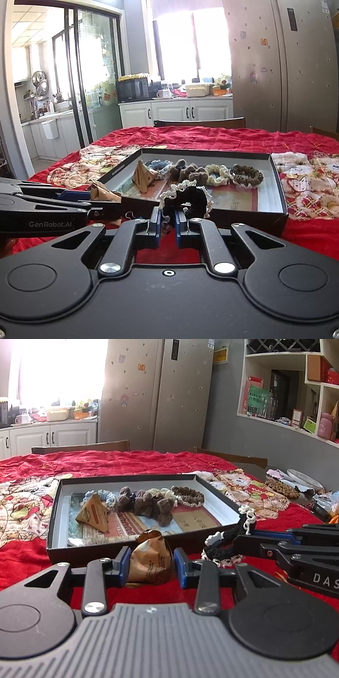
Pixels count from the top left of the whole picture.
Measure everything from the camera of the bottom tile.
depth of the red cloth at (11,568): 183 mm
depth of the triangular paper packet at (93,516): 275 mm
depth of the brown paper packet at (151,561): 135 mm
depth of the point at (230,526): 286 mm
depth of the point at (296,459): 925 mm
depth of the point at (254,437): 1230 mm
